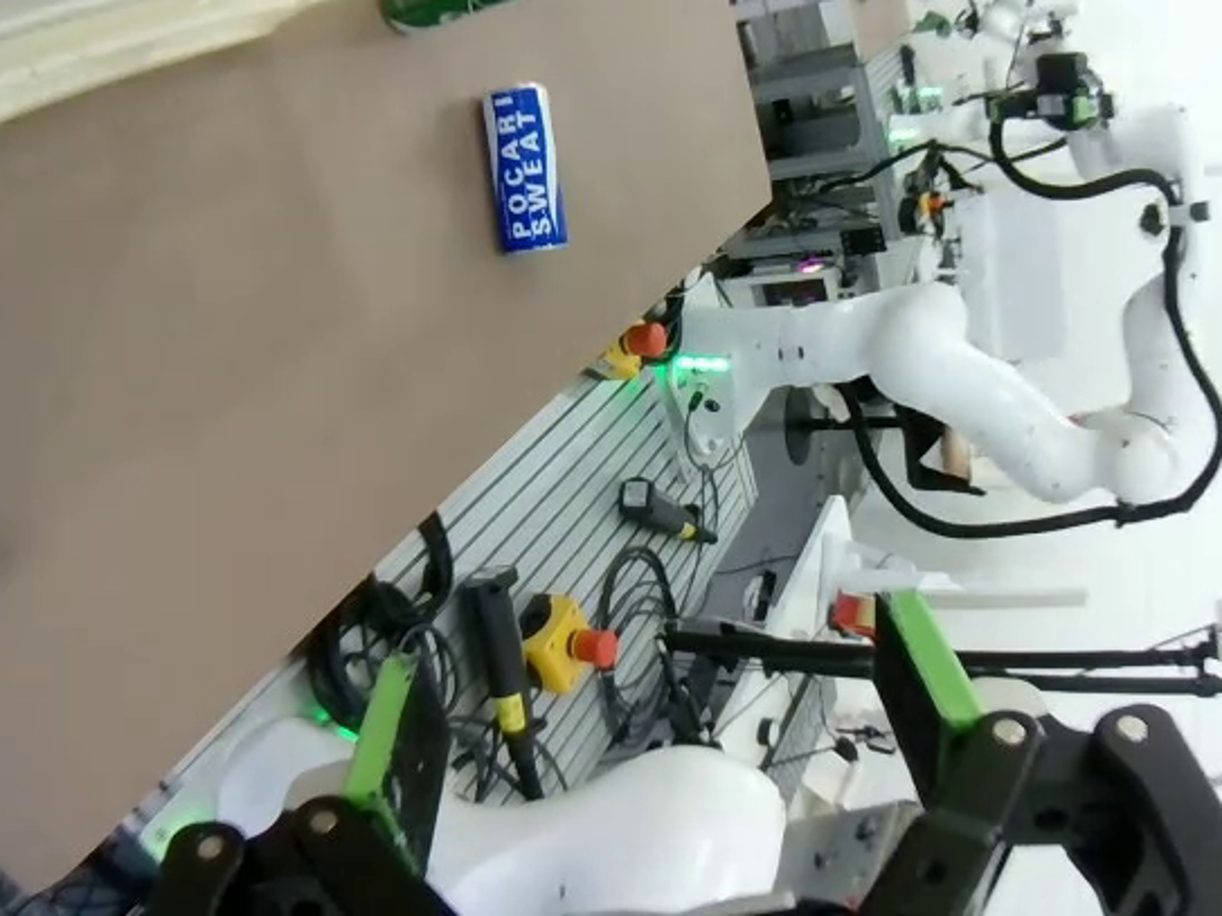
In real life, the blue can at pixel 516,111 is about 13 centimetres long.
In camera coordinates, the blue can at pixel 516,111 has a depth of 60 centimetres.
